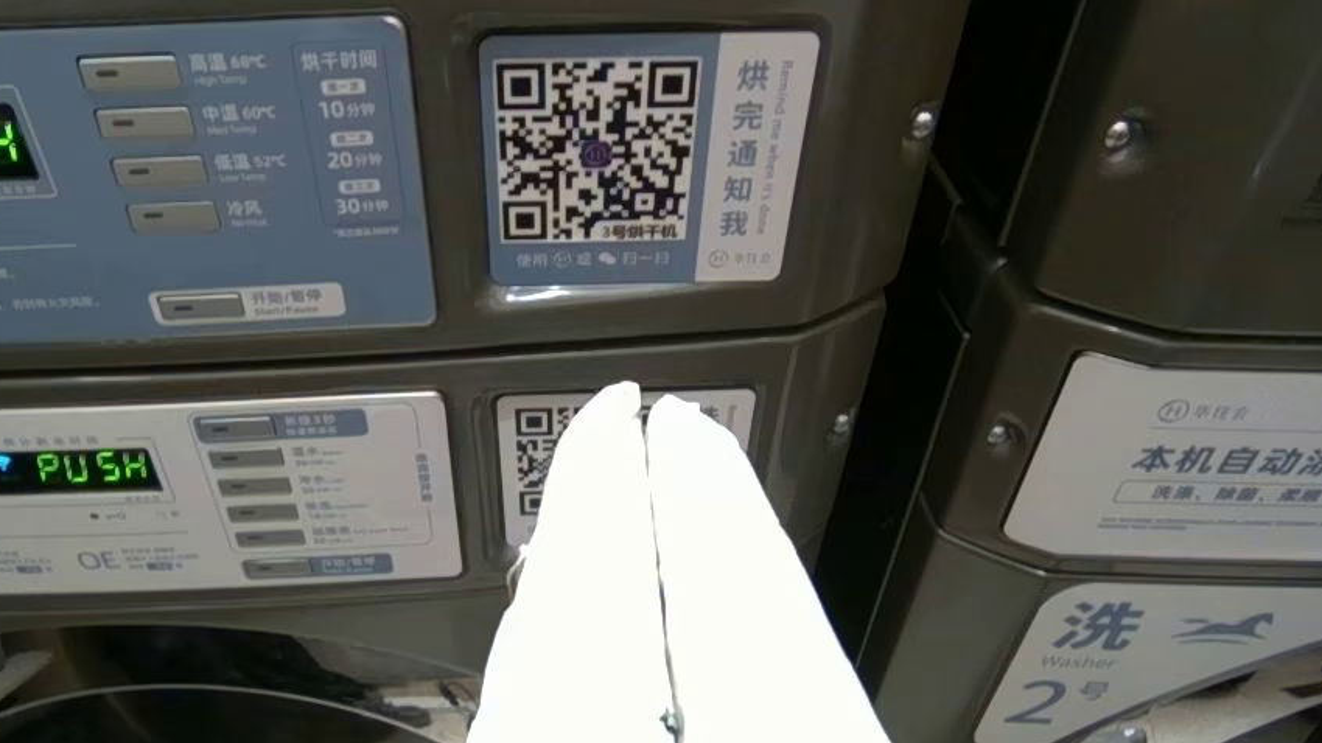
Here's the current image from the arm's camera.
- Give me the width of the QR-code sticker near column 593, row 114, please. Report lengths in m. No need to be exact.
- 0.06m.
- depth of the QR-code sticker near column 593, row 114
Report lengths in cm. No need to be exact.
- 31cm.
